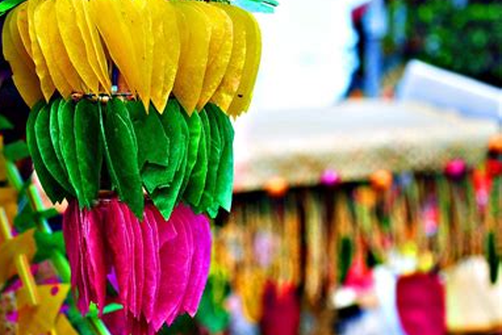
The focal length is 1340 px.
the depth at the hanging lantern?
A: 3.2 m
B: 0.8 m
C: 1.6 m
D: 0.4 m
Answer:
C
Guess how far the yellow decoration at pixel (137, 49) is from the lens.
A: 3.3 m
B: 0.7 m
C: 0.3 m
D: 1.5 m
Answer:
D
